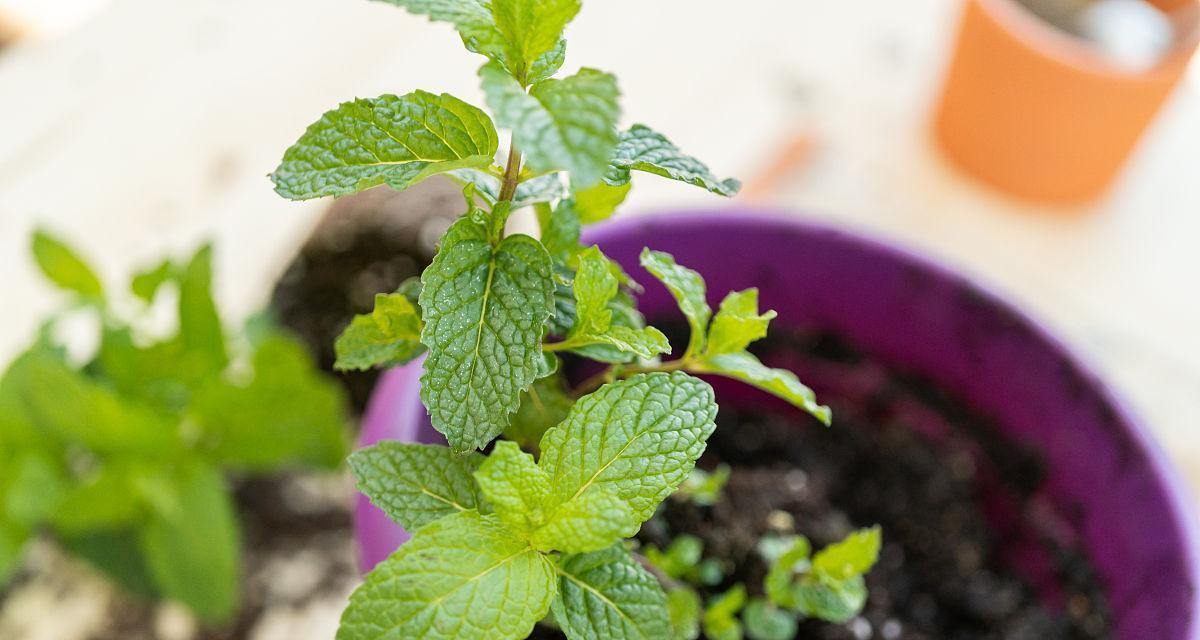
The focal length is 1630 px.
- To grasp the green leaf at x=482, y=330, what opening width is needed in cm?
- about 2.4 centimeters
- Length of the leaf pair at x=533, y=521 in cm?
- about 8.7 centimeters
- Could you tell me how long the green leaf at x=482, y=330 is in the real world in cm?
- about 4.5 centimeters
